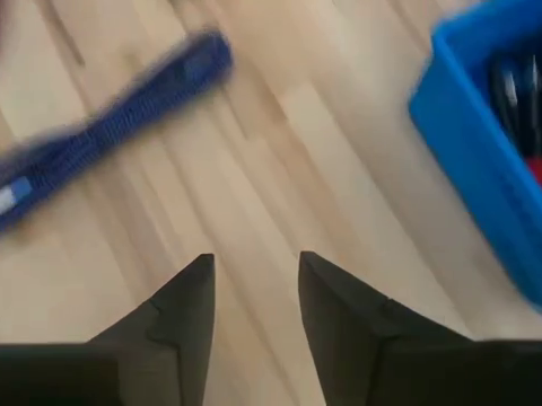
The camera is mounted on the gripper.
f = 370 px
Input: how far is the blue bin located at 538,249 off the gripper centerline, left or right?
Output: Right by 12.2cm.
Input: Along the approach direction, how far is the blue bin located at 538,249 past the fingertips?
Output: 4.2cm.
